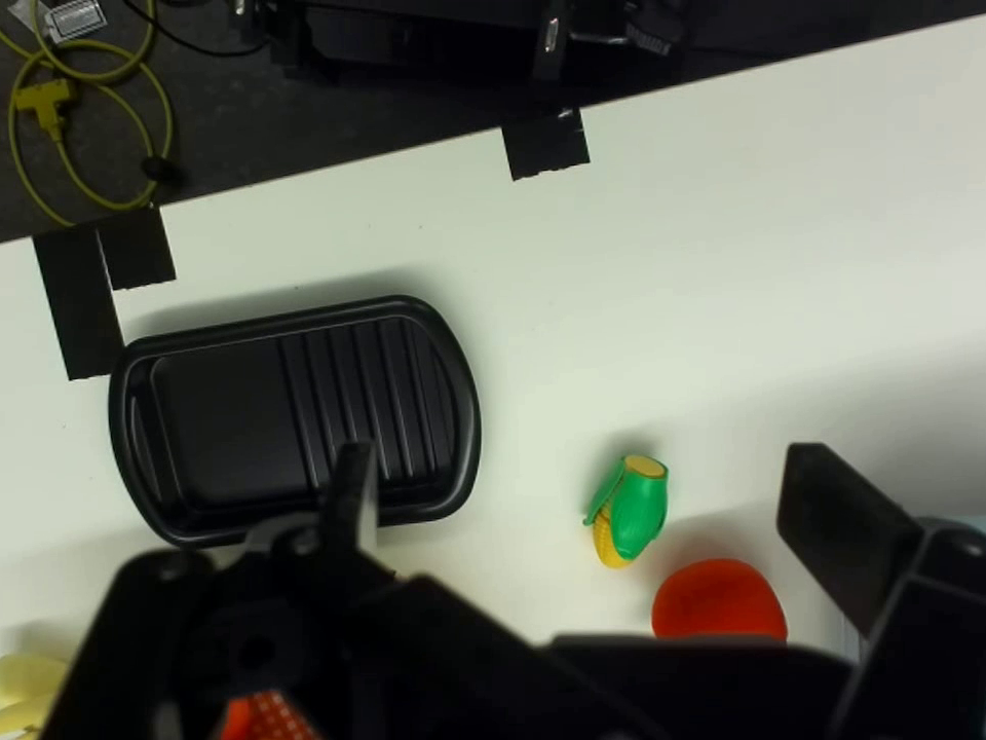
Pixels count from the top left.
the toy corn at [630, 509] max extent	72 mm
